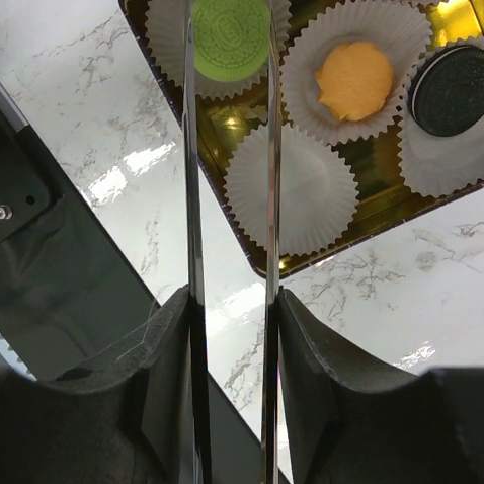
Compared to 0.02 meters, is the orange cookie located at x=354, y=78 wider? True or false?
True
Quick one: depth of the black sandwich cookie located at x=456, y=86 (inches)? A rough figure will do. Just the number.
8
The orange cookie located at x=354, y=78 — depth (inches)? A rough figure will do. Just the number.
8
